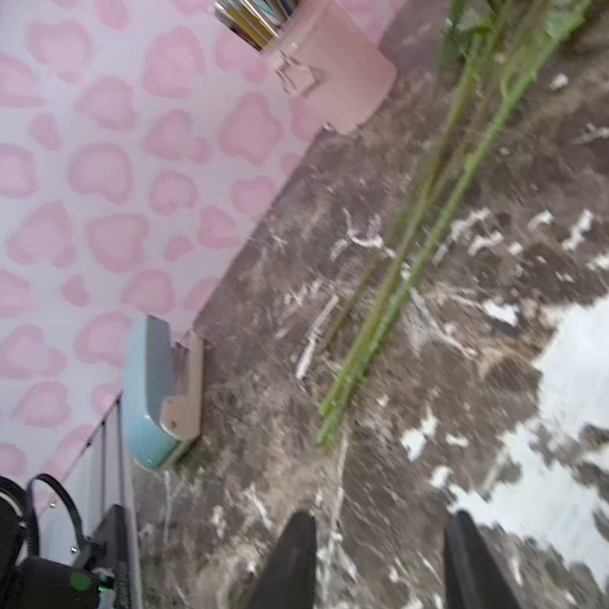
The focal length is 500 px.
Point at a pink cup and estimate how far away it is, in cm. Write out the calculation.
Pixel: (328, 62)
Edges: (298, 96), (362, 32)
Apparent size = sqrt((362 - 298)^2 + (96 - 32)^2) = 91 px
Actual size ≈ 8.8 cm
Depth = focal length * actual size / apparent size = 500 * 8.8 / 91 = 48.4 cm
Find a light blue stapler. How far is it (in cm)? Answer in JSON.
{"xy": [161, 409], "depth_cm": 40.4}
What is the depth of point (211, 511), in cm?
33.6
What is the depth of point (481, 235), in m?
0.283
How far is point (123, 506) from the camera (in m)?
0.443
